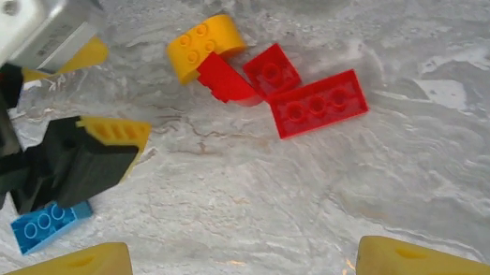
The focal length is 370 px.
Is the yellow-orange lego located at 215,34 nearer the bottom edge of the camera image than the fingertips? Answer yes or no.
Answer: No.
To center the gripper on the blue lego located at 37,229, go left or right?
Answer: Left.
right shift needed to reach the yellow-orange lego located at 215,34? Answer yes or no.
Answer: No.
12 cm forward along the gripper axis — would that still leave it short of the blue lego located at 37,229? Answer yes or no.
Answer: Yes.
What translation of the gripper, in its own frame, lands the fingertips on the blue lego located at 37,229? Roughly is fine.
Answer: 17 cm left, 15 cm down and 17 cm forward.
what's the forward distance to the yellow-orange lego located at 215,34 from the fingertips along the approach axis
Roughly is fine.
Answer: Approximately 22 cm.
